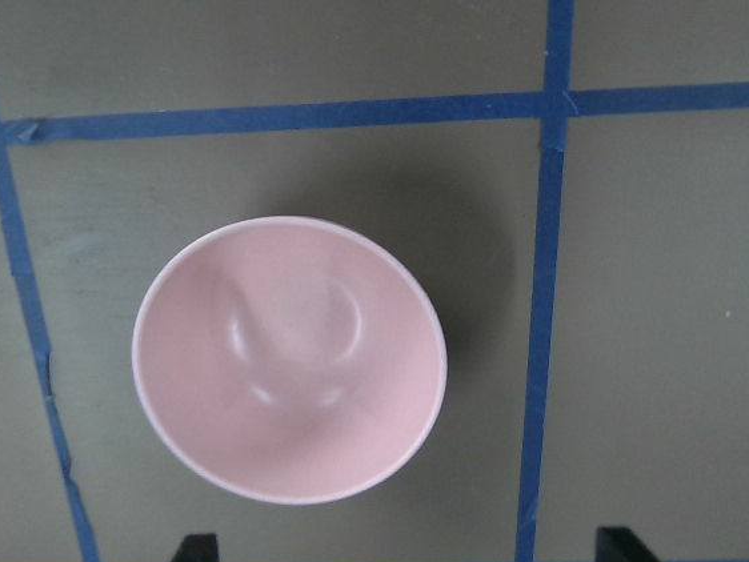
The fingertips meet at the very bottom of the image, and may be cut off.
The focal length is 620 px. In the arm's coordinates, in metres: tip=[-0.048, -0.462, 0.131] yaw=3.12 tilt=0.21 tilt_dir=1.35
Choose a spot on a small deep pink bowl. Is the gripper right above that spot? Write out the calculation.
Small deep pink bowl: at (291, 349)
Spot straight below the gripper: (396, 379)
Gap right in the picture ≈ -0.048 m
Gap up in the picture ≈ 0.005 m
Picture right, in the arm's axes = (cos(yaw), sin(yaw)) = (cos(3.12), sin(3.12)) = (-1.000, 0.022)
Picture up, in the arm's axes = (-sin(yaw), cos(yaw)) = (-0.022, -1.000)
Move = gap right × picture right + gap up × picture up = -0.048 × (-1.000, 0.022) + 0.005 × (-0.022, -1.000) = (0.048, -0.006) m
Target = tip + move = (-0.048, -0.462) + (0.048, -0.006) = (0.000, -0.468) m
Length of the move = √(0.048² + (-0.006)²) = 0.048 m
Lined up (within 0.02 m)? 0.048 ≥ 0.02, so no
